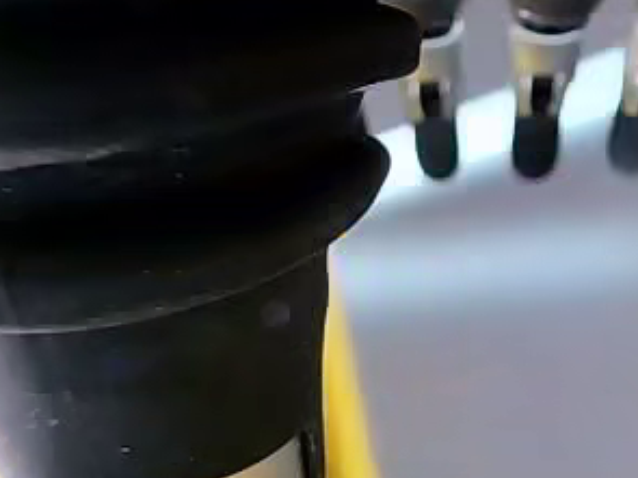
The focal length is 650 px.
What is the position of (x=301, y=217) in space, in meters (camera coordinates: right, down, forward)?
(-0.002, -0.002, 0.064)

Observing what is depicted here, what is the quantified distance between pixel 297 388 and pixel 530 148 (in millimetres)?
146

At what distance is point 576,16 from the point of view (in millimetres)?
142

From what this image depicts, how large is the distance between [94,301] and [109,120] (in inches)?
0.64

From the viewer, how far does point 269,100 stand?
0.06m

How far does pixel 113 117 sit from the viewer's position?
5.3cm

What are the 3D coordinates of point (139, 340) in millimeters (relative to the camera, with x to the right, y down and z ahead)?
(-17, 10, 67)

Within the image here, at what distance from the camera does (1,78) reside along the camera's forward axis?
0.05 meters

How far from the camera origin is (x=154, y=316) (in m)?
0.06

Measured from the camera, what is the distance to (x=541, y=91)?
0.551 feet

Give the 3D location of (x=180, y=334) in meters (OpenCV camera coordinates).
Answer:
(-0.013, 0.009, 0.067)

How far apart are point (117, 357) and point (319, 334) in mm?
23

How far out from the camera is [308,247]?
6.6 centimetres

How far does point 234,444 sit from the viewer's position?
76 mm

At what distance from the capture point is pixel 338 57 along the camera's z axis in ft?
0.20
